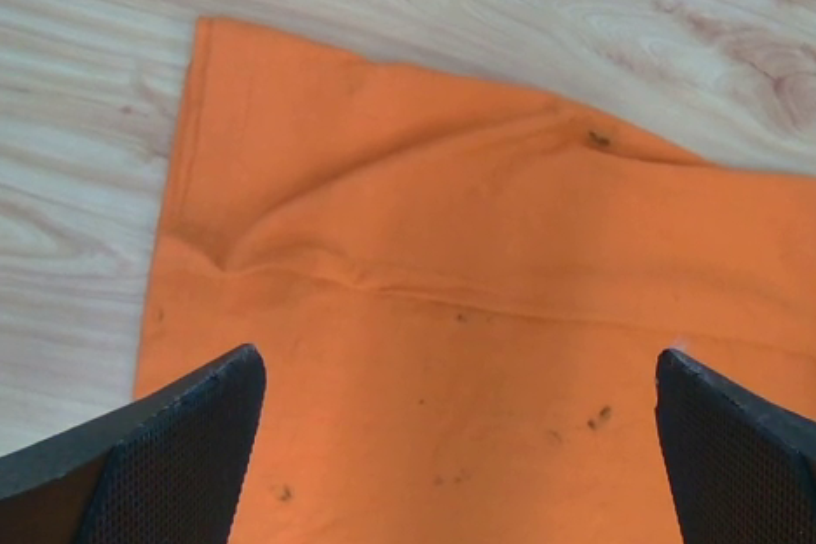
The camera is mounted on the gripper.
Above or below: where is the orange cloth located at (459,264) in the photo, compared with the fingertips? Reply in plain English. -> The orange cloth located at (459,264) appears above the fingertips in the photo.
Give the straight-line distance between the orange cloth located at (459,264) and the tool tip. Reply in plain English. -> The straight-line distance between the gripper tips and the orange cloth located at (459,264) is 20.1 cm.
